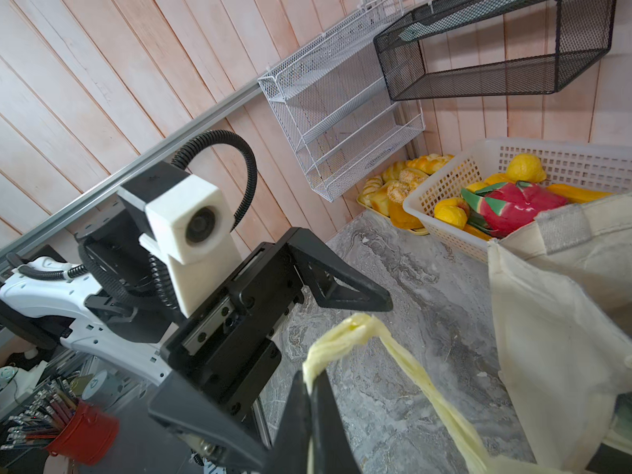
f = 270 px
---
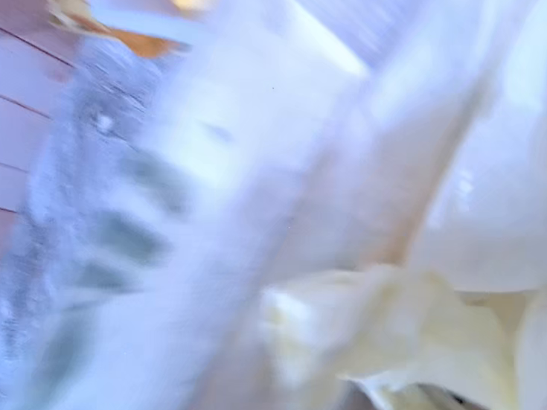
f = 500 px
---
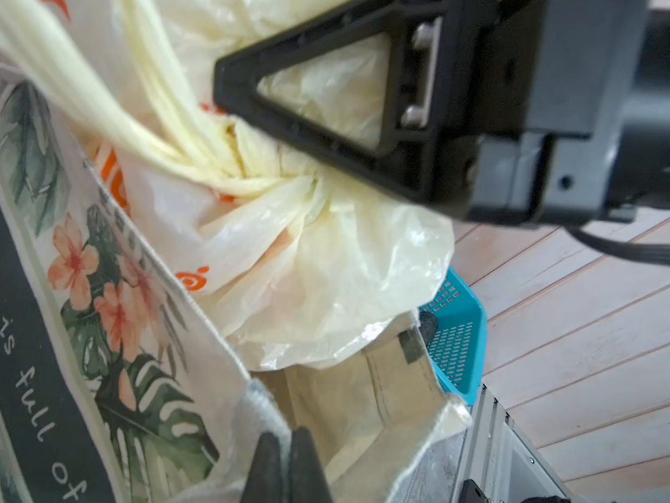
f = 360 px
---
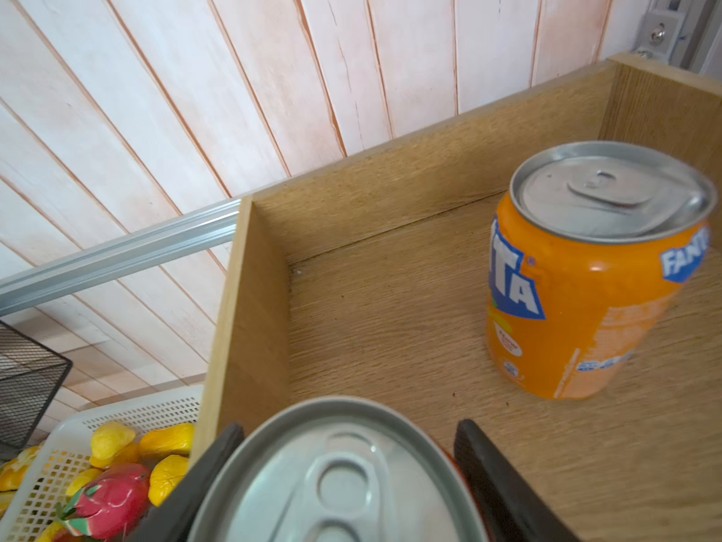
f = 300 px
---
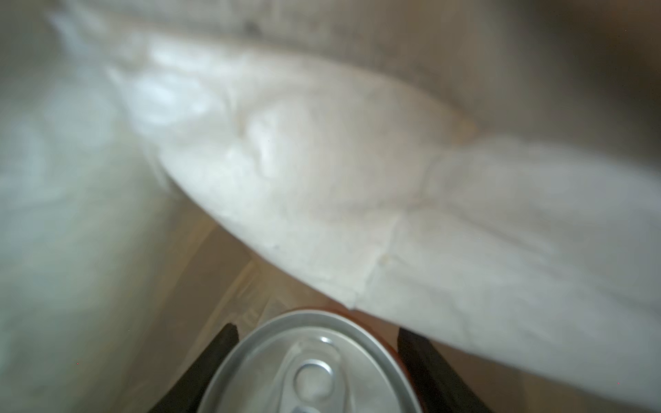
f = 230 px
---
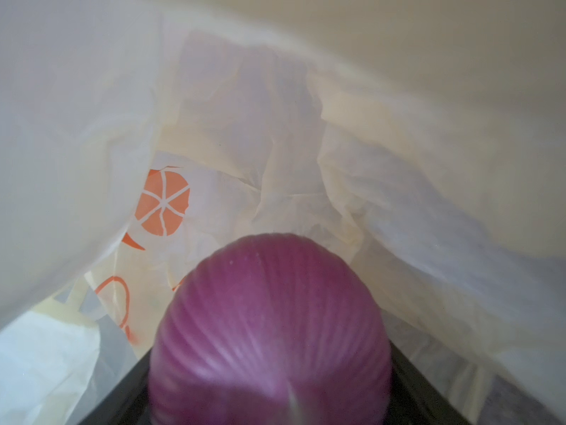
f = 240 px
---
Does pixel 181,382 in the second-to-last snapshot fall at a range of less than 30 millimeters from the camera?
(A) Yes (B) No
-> (B) No
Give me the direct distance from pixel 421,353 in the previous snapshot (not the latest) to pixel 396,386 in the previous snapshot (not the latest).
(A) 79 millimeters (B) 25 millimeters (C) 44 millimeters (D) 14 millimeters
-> (D) 14 millimeters
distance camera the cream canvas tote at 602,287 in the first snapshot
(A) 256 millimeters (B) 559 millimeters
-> (A) 256 millimeters
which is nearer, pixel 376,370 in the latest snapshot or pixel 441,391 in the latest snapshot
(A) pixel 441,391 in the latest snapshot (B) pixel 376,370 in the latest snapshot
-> (B) pixel 376,370 in the latest snapshot
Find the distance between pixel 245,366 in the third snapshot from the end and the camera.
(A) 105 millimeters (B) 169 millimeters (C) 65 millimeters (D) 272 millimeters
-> (B) 169 millimeters
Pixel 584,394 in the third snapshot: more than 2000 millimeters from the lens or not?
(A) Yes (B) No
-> (B) No
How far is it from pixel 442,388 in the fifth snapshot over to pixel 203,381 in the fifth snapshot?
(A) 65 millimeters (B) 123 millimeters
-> (A) 65 millimeters
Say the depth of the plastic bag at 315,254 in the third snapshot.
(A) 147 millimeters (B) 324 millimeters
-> (A) 147 millimeters
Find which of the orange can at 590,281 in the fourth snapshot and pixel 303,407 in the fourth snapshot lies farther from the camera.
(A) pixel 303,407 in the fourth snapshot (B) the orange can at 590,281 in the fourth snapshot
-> (B) the orange can at 590,281 in the fourth snapshot
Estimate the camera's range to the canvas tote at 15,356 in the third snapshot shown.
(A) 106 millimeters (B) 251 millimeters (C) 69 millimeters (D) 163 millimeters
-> (D) 163 millimeters
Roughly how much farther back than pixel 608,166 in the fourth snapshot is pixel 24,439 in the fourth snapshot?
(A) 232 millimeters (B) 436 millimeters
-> (A) 232 millimeters
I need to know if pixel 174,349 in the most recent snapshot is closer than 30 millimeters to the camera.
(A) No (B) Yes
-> (A) No
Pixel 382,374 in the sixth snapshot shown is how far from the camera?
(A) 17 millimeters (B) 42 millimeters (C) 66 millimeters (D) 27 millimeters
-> (C) 66 millimeters
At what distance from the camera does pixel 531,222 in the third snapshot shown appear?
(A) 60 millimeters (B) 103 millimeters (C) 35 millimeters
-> (B) 103 millimeters
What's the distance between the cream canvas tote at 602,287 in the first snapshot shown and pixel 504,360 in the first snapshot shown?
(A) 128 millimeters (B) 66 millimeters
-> (A) 128 millimeters
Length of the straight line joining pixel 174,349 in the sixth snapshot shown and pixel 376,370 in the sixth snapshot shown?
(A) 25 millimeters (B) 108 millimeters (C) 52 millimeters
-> (C) 52 millimeters
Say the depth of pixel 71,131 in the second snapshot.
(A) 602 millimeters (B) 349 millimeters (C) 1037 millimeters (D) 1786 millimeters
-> (A) 602 millimeters
